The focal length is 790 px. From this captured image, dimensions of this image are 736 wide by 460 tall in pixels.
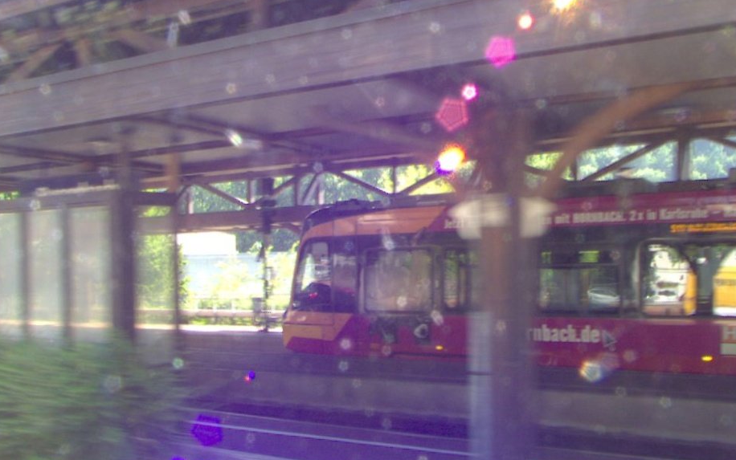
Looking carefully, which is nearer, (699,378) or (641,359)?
(699,378)

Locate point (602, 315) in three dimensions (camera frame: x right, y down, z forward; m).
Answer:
(4.02, 1.43, 13.82)

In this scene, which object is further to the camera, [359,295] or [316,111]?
[359,295]

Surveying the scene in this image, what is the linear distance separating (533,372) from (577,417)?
17.0 feet

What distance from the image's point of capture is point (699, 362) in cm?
1316

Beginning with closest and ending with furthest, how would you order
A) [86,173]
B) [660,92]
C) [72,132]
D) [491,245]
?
[660,92] < [491,245] < [72,132] < [86,173]

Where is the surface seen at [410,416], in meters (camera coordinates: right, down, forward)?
(0.66, 2.83, 12.38)

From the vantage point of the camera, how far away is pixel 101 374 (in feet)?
18.3

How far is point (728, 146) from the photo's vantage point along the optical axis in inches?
724

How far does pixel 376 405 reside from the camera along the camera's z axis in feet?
42.3

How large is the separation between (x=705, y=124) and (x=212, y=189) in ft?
64.5

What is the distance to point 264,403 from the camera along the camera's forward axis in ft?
42.4

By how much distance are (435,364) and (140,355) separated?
8455mm

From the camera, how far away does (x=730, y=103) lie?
716 centimetres

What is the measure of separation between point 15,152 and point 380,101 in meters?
4.27

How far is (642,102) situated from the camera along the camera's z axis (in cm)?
631

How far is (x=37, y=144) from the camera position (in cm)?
818

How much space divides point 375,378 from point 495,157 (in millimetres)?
7220

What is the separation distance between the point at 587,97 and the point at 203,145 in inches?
163

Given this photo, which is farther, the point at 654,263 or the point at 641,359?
the point at 654,263

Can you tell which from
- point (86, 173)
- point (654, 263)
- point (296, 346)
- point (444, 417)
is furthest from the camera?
point (296, 346)

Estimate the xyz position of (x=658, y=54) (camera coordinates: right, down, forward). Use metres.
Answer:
(1.84, -1.06, 5.19)

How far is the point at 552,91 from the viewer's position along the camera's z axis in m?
6.28
